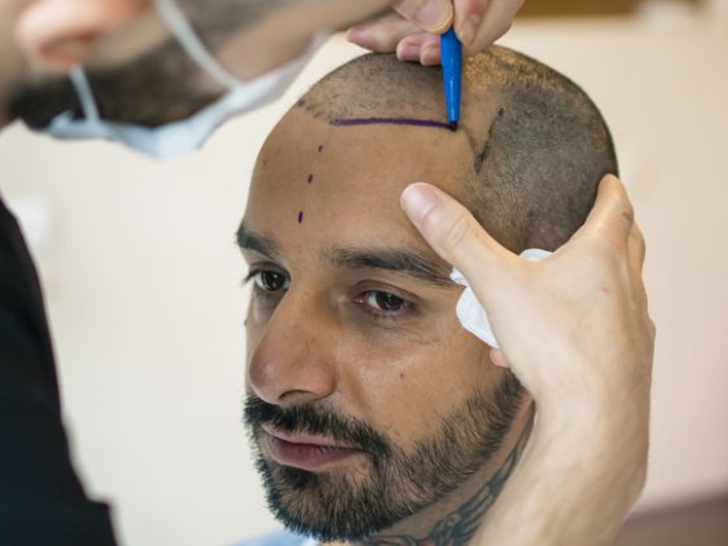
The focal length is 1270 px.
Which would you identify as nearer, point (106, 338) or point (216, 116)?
point (216, 116)

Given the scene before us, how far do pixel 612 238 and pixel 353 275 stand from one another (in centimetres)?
18

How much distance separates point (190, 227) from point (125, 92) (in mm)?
235

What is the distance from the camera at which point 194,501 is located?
945mm

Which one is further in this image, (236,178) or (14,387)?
(236,178)

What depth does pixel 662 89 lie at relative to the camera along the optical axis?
2.26 meters

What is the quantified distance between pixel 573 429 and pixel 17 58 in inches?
14.2

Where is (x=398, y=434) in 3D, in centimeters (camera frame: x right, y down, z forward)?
(2, 11, 88)

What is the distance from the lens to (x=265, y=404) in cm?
86

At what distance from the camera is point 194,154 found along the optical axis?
0.80m

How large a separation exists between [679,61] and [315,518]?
5.33 ft

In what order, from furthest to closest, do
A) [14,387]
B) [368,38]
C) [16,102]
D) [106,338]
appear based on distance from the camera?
[106,338] → [368,38] → [16,102] → [14,387]

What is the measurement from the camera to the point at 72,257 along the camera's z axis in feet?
3.77

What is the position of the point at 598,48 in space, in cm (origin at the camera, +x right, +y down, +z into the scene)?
(37, -36, 202)

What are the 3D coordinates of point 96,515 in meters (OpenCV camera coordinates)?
(-0.12, 0.11, 0.55)

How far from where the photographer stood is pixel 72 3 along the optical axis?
64cm

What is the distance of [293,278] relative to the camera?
85cm

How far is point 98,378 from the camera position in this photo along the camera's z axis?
1084 millimetres

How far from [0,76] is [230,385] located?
0.30 m

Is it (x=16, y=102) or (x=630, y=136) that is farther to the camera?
(x=630, y=136)

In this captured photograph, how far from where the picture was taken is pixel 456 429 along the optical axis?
91 cm

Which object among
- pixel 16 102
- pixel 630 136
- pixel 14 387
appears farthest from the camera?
pixel 630 136

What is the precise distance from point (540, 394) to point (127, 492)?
456 mm
